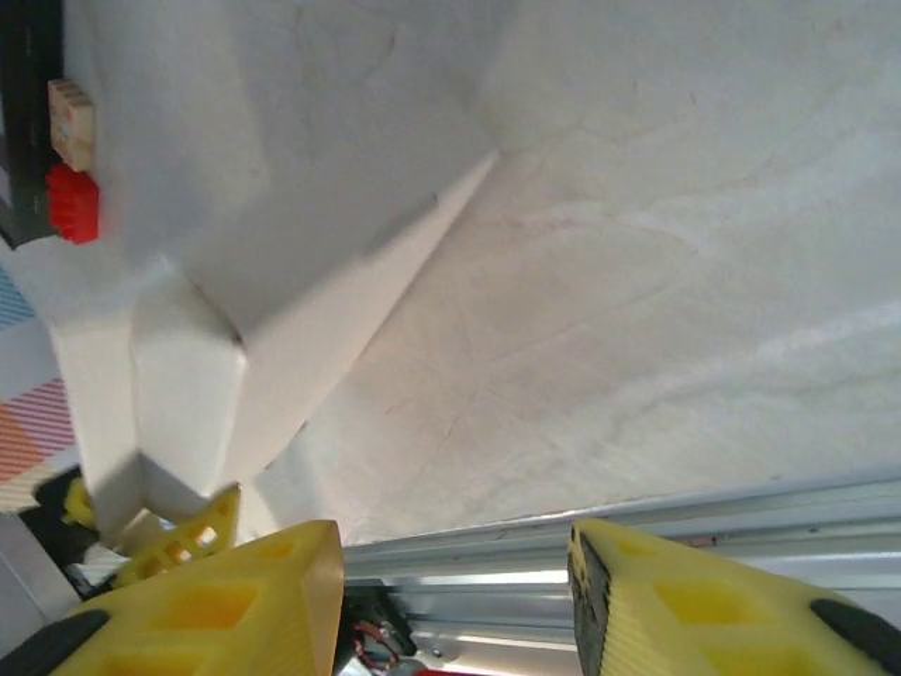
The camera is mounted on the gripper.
gap between jaw tips and the wooden block? No need to be exact.
Around 433 millimetres
